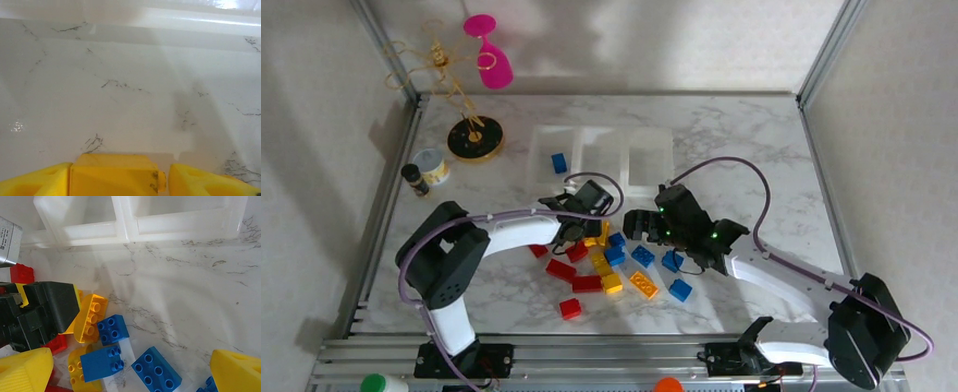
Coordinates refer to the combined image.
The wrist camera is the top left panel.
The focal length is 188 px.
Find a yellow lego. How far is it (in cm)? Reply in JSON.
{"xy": [111, 191], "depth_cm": 8.3}
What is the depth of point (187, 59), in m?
0.12
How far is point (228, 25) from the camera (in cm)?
11.7
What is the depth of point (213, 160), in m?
0.12
